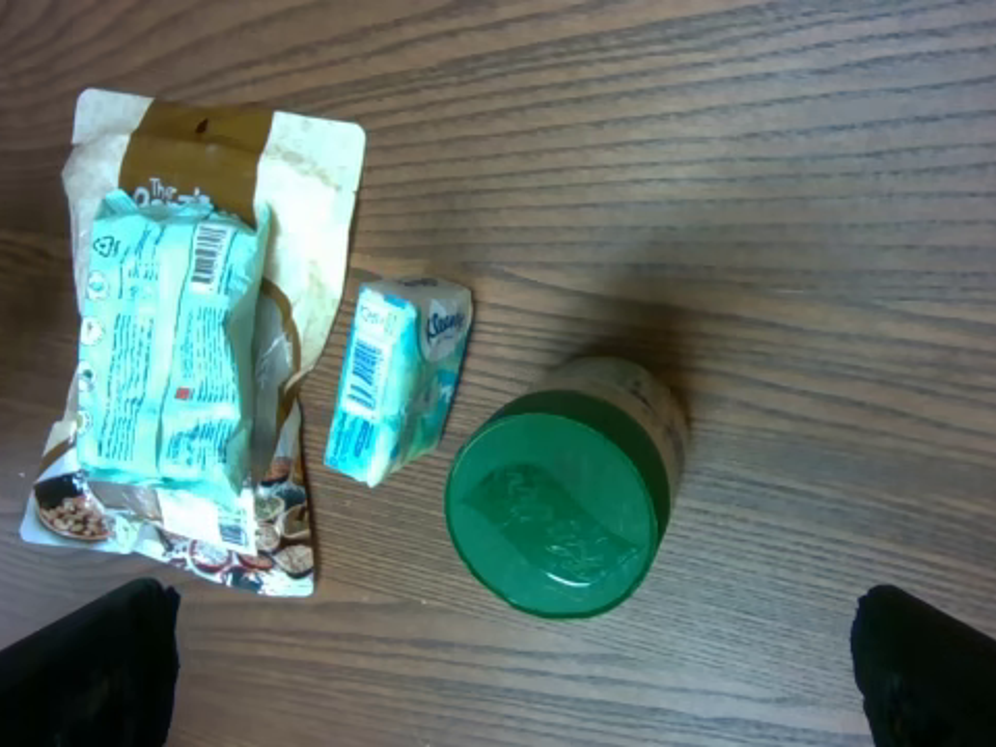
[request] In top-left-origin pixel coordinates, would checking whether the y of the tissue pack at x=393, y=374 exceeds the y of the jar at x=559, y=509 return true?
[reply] no
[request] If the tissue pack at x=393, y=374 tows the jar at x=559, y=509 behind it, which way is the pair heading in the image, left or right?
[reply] left
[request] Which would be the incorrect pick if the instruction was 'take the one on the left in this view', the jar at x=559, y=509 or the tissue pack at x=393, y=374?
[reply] the jar
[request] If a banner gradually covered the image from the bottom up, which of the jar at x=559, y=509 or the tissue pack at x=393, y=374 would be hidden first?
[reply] the jar
